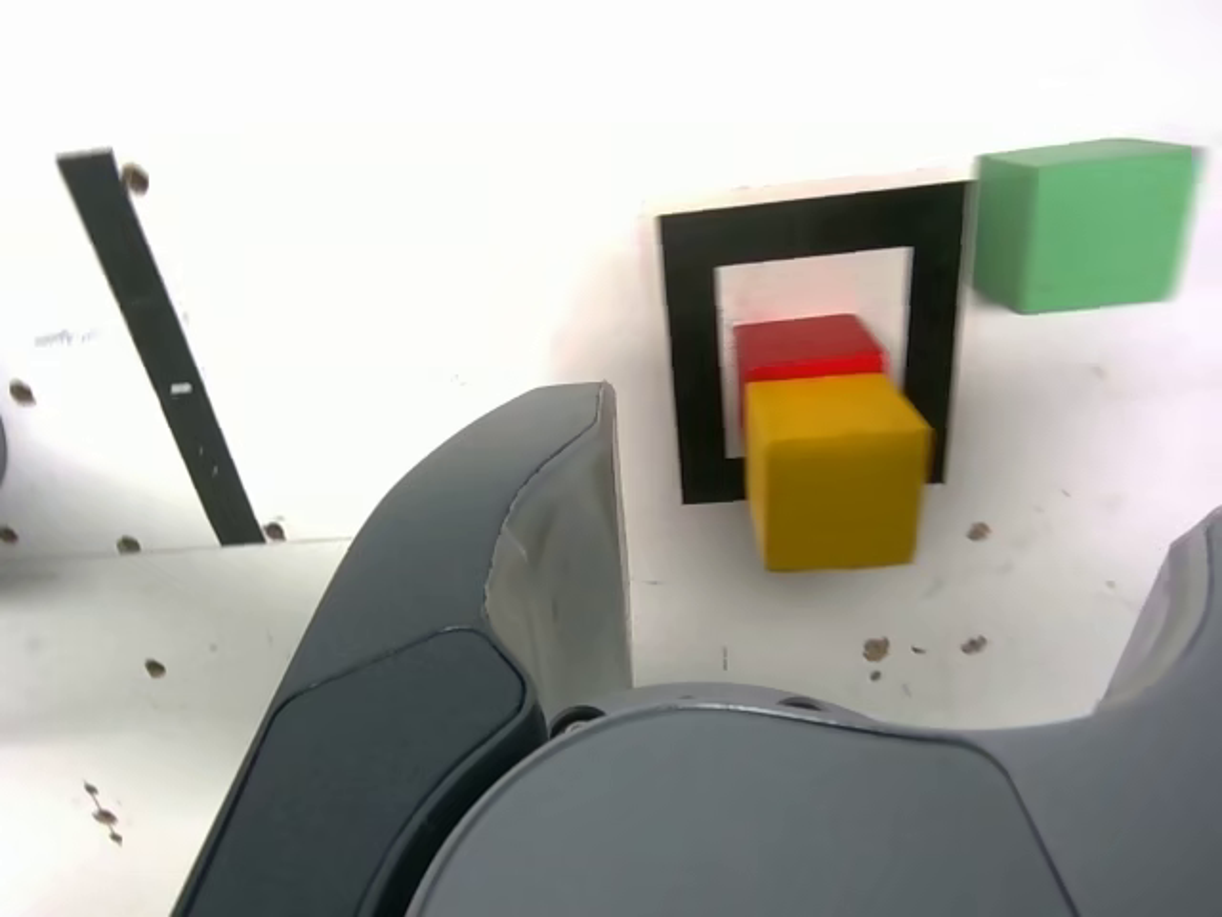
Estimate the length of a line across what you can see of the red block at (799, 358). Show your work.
Actual size ≈ 4.1 cm
Endpoints: (738, 364), (882, 350)
Size in the image = √((882 − 738)² + (364 − 350)²) = 145 px
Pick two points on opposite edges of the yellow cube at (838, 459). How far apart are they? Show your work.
Actual size ≈ 5.2 cm
Endpoints: (837, 377), (841, 566)
Size in the image = √((841 − 837)² + (566 − 377)²) = 189 px
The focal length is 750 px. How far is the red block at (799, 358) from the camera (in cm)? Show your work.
Distance from the camera = focal length × actual size / size in the image = 750 × 4.1 / 145 = 21.2 cm
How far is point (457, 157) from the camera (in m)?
0.233
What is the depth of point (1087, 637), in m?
0.302
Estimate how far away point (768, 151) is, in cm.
22.8
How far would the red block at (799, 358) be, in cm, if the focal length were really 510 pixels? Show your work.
Distance from the camera = focal length × actual size / size in the image = 510 × 4.1 / 145 = 14.4 cm
